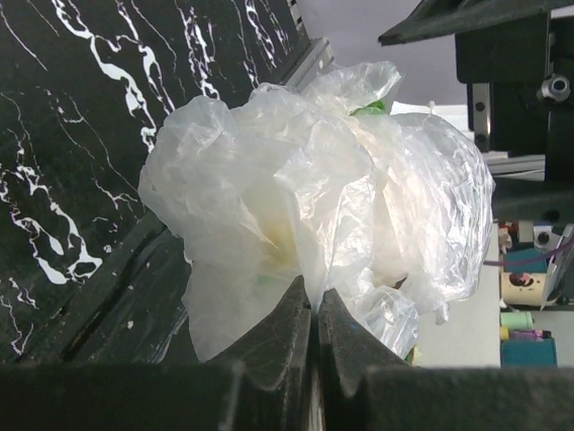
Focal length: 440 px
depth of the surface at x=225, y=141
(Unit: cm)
14.8 cm
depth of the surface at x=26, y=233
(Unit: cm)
29.6 cm
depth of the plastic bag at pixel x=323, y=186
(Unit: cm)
13.7 cm
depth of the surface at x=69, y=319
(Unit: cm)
31.8 cm
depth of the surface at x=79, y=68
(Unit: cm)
34.1 cm
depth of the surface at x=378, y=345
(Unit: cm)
8.0 cm
